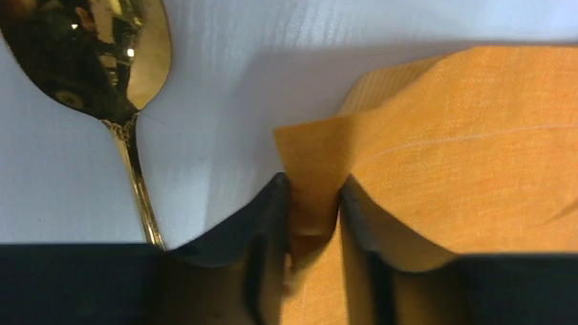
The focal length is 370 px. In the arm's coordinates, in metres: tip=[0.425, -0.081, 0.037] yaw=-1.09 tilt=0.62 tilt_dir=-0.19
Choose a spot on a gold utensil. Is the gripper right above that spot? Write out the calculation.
Gold utensil: pixel (83, 20)
Spot straight below the gripper: (313, 181)
Error right in the image: about -0.065 m
Error up in the image: about 0.067 m
Image right, in the arm's axes = (cos(yaw), sin(yaw)) = (cos(-1.09), sin(-1.09)) = (0.462, -0.887)
Image up, in the arm's axes = (-sin(yaw), cos(yaw)) = (0.887, 0.462)
Move = error right * image right + error up * image up = -0.065 * (0.462, -0.887) + 0.067 * (0.887, 0.462) = (0.029, 0.089) m
New position = tip + move = (0.425, -0.081) + (0.029, 0.089) = (0.454, 0.008) m
Distance to move = sqrt(0.029^2 + 0.089^2) = 0.094 m
Lined up (within 0.02 m)? 0.094 >= 0.02, so no
